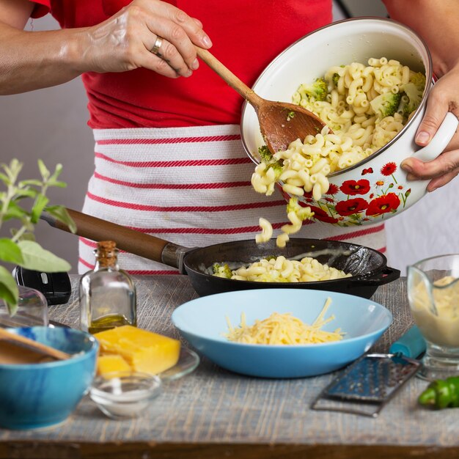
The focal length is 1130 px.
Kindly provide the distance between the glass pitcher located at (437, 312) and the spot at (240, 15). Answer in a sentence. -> The distance from the glass pitcher located at (437, 312) to the spot at (240, 15) is 53 cm.
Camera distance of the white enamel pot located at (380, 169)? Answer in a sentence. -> The camera sees the white enamel pot located at (380, 169) at a depth of 121 cm.
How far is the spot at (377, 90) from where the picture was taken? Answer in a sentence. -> The spot at (377, 90) lies at roughly 131 cm from the camera.
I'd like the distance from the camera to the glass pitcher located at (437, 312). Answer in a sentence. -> The glass pitcher located at (437, 312) has a depth from the camera of 102 cm.
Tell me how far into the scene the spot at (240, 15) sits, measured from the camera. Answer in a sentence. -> The estimated depth of the spot at (240, 15) from the camera is 138 cm.
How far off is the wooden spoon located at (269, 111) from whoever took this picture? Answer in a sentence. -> By my estimate, the wooden spoon located at (269, 111) is 130 cm from the camera.
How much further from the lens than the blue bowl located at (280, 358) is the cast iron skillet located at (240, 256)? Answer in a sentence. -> The range offset of the cast iron skillet located at (240, 256) beyond the blue bowl located at (280, 358) is 31 cm.
